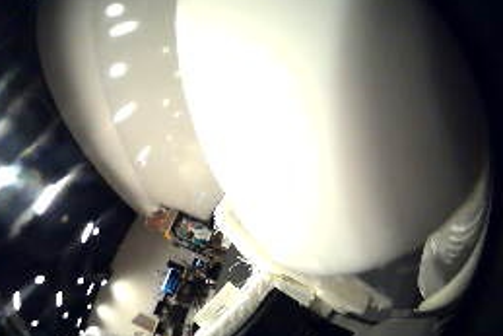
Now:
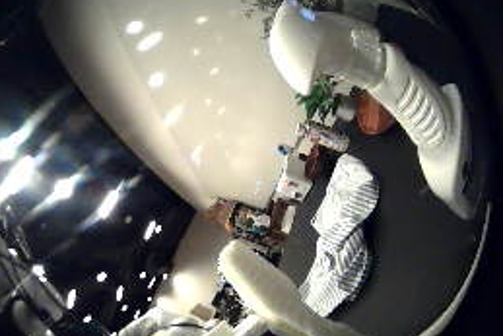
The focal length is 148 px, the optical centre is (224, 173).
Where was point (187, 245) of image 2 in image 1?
[126, 252]
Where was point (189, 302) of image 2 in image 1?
[130, 310]
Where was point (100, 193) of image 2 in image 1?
[39, 186]
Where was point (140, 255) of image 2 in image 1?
[78, 258]
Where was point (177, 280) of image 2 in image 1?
[116, 288]
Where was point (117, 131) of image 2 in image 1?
[67, 121]
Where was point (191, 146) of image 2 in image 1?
[139, 147]
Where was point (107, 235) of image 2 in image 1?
[44, 234]
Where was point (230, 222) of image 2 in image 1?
[170, 232]
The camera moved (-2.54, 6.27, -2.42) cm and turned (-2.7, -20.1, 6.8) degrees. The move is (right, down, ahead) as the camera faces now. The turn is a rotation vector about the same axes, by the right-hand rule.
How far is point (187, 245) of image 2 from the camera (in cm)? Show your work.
Same point in image 1: (126, 252)
Lens distortion: too large to triangulate
Estimated depth ≈ 503.1 cm
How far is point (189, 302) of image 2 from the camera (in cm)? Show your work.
Same point in image 1: (130, 310)
Lens distortion: too large to triangulate
Estimated depth ≈ 406.7 cm
